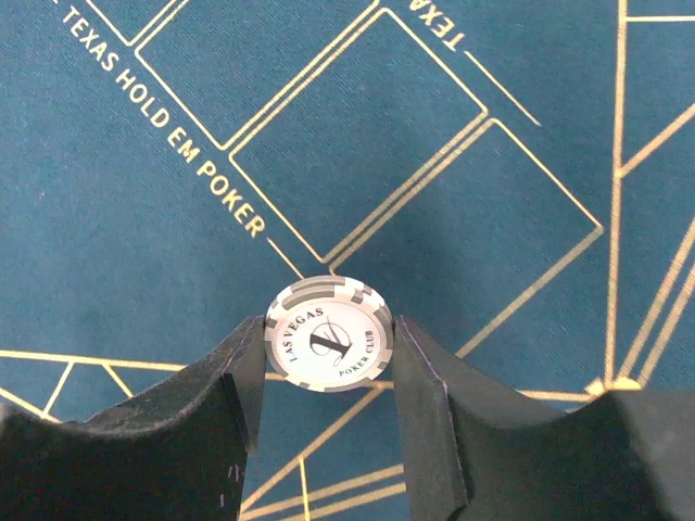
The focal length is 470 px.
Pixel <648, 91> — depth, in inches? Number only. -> 7.1
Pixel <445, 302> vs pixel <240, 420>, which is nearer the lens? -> pixel <240, 420>
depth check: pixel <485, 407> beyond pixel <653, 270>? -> No
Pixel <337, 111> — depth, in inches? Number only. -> 7.5
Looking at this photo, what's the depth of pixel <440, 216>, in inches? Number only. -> 7.3
